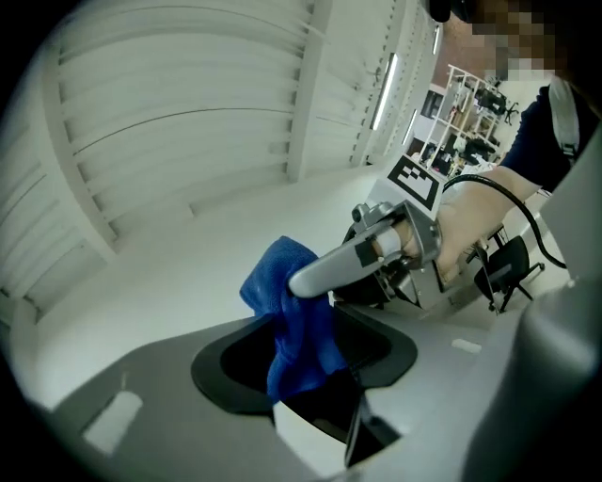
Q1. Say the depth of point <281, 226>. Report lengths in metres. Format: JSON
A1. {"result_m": 1.04}

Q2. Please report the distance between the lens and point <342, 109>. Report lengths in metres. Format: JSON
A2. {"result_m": 1.50}

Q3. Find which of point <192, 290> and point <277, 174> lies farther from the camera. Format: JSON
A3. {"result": "point <277, 174>"}

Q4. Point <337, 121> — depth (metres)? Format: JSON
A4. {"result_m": 1.60}

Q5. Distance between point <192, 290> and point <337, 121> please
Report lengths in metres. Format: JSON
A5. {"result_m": 2.33}

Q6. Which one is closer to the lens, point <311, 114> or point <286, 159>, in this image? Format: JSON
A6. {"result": "point <311, 114>"}

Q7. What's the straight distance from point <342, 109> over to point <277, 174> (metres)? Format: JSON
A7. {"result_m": 1.30}

